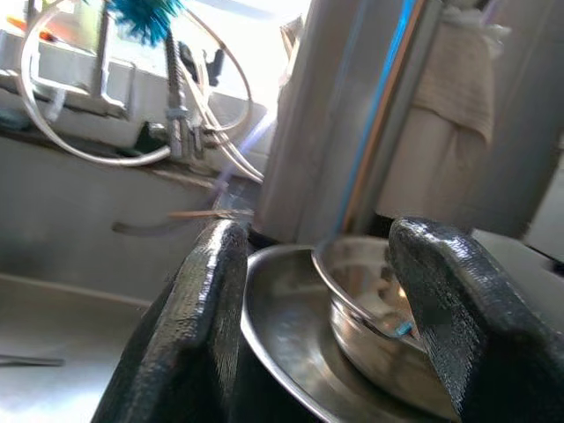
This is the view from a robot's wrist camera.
the point at (327, 118) depth (from camera) (mm) = 295
depth at the bowl at pixel (370, 300) (mm) = 234
the point at (406, 194) camera range (mm) = 445
